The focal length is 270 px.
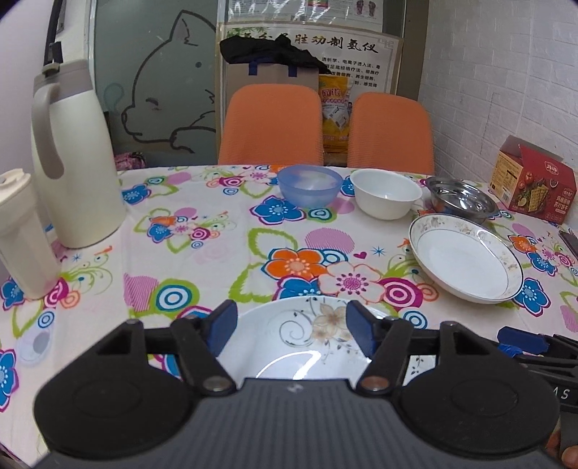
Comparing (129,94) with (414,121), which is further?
(129,94)

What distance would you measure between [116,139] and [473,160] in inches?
74.45

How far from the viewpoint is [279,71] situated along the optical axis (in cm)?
101.0

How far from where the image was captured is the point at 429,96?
3.671 feet

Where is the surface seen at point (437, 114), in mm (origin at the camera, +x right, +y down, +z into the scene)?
(675, -612, 1077)

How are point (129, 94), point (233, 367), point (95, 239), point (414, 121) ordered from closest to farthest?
point (233, 367) → point (95, 239) → point (414, 121) → point (129, 94)

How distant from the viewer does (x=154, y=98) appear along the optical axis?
1.200 m

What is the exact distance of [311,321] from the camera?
0.708 feet

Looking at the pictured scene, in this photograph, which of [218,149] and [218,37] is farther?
[218,149]

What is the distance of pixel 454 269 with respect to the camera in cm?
30.6

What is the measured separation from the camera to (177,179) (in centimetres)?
47.3

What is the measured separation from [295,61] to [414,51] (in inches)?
26.84

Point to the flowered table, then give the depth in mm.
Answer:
(202,231), 341 mm

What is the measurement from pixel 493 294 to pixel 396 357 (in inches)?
11.10

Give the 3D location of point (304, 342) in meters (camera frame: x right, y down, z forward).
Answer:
(0.005, 0.083, 0.209)

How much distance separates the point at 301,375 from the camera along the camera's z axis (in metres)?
0.190

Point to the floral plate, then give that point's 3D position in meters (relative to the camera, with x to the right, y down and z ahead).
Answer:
[296, 339], at (-0.001, 0.081, 0.209)

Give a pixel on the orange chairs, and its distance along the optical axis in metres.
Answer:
(271, 125), 0.871 metres

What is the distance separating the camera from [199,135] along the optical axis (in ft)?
4.487

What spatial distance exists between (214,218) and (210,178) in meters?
0.144
